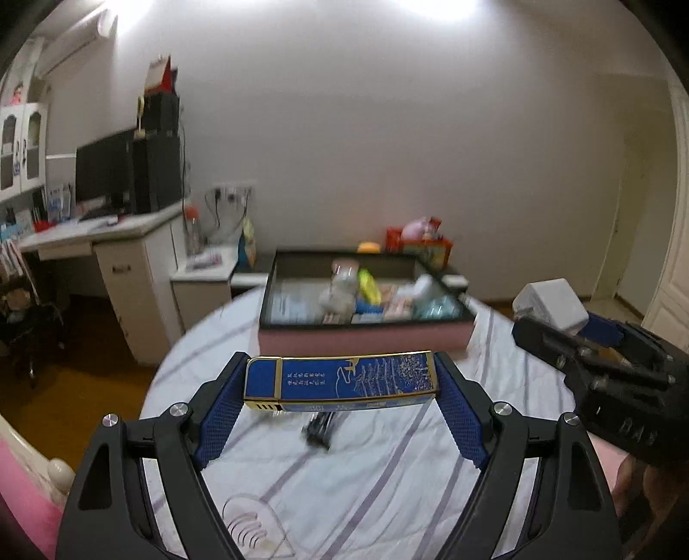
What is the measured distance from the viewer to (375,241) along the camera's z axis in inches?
58.53

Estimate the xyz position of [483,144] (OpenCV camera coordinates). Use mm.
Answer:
(889, -846, 1277)

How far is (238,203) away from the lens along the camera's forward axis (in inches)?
50.22

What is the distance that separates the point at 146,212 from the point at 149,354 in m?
0.683

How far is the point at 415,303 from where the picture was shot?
1.205ft

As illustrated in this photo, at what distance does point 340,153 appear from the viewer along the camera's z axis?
1.245 meters

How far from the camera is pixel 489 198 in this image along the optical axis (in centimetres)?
143.8

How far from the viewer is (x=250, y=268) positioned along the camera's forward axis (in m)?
1.237

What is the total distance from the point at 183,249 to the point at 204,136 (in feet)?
1.976

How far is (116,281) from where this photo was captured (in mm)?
836

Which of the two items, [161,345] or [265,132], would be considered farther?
[265,132]

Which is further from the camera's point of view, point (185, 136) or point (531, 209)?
point (531, 209)

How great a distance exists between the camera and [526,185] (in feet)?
4.642

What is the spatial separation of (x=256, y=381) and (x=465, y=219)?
1.677 m

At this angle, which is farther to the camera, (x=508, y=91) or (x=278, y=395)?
(x=508, y=91)

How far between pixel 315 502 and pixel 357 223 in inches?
54.12

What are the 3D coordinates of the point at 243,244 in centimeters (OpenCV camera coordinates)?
(-45.0, -18.4, 120.7)

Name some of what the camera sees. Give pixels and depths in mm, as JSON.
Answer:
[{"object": "dark hair clip", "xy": [321, 429], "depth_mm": 215}, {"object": "striped bed cover", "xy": [388, 474], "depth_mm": 179}, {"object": "blue-and-gold flat box", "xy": [342, 381], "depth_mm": 95}]
